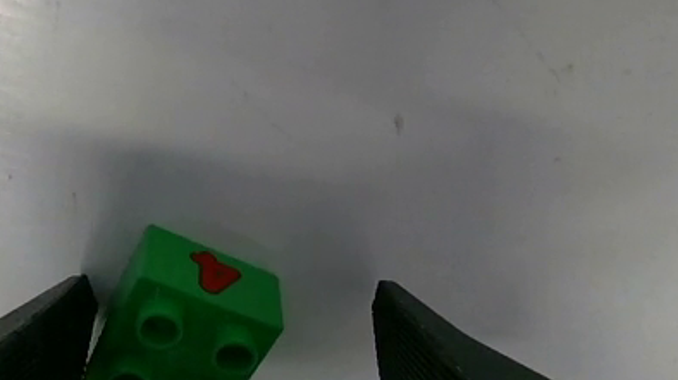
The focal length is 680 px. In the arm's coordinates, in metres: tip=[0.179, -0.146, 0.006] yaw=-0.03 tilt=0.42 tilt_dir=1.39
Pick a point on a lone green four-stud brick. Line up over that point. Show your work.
Lone green four-stud brick: pixel (190, 325)
Spot straight below the gripper: (228, 290)
Gap right in the picture ≈ -0.007 m
Gap up in the picture ≈ 0.004 m
Picture right, in the arm's axes = (cos(yaw), sin(yaw)) = (cos(-0.03), sin(-0.03)) = (1.000, -0.030)
Picture up, in the arm's axes = (-sin(yaw), cos(yaw)) = (0.030, 1.000)
Move = gap right × picture right + gap up × picture up = -0.007 × (1.000, -0.030) + 0.004 × (0.030, 1.000) = (-0.007, 0.004) m
Target = tip + move = (0.179, -0.146) + (-0.007, 0.004) = (0.172, -0.142) m
Distance to move = √((-0.007)² + 0.004²) = 0.008 m
Lined up before the move (within 0.02 m)? 0.008 < 0.02, so yes
